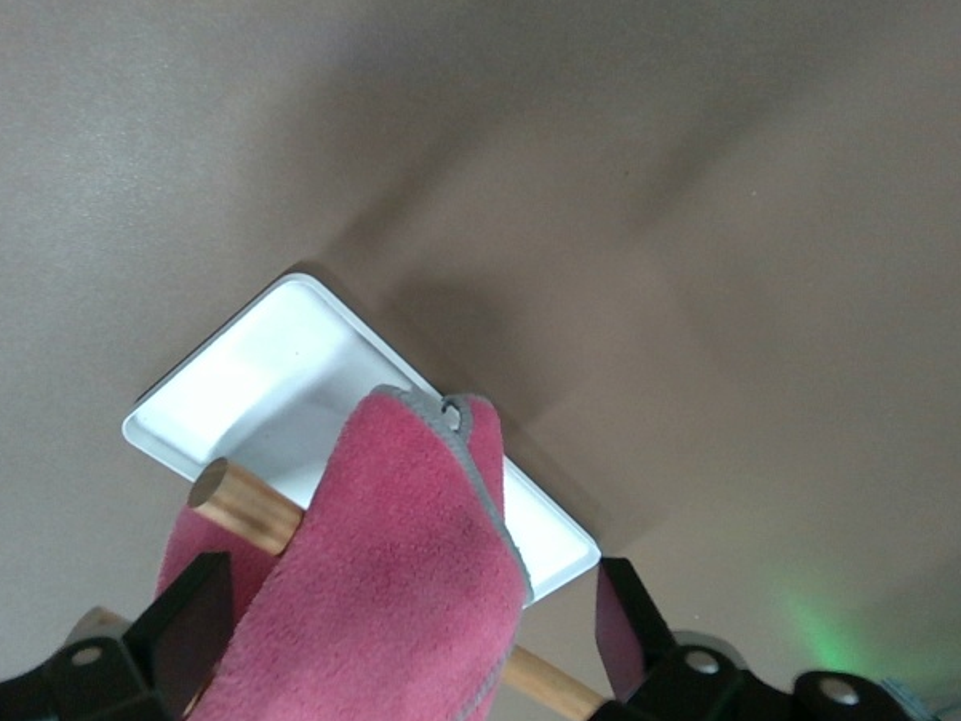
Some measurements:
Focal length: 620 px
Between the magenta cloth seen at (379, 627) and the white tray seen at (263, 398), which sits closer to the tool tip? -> the magenta cloth
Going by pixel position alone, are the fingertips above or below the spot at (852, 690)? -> above
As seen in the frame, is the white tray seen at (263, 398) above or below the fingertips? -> above
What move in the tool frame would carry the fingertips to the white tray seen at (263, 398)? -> left: 7.0 cm; up: 3.7 cm; forward: 10.0 cm
